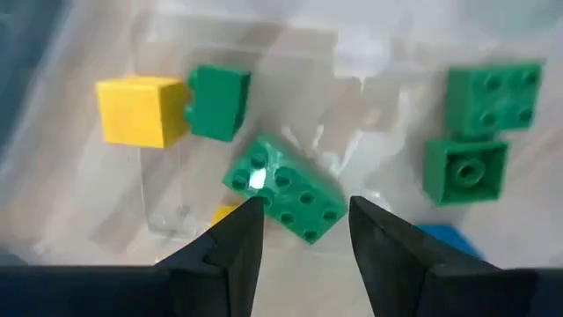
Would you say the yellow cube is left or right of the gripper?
left
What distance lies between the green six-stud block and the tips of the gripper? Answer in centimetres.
3.0 cm
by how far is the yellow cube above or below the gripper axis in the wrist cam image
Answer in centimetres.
3.3 cm up
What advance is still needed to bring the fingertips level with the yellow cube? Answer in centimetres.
2.7 cm
